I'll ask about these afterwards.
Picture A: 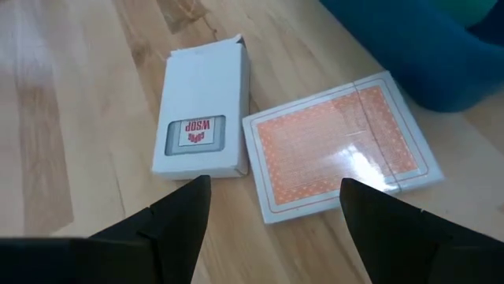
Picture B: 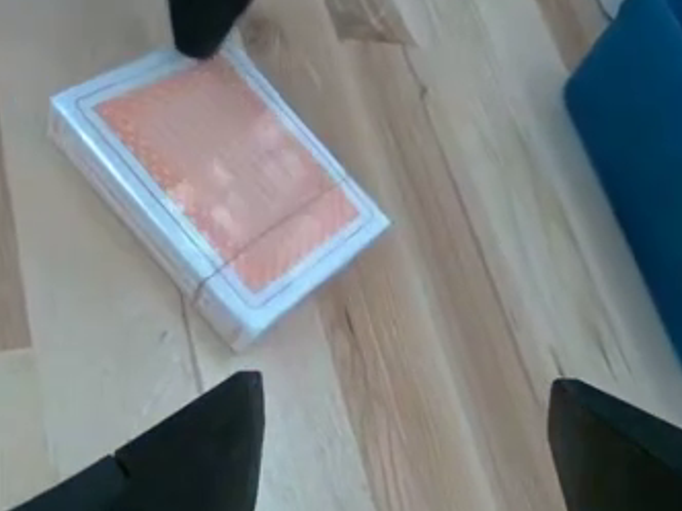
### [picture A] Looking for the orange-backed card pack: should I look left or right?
right

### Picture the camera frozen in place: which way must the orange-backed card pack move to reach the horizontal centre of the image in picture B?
right

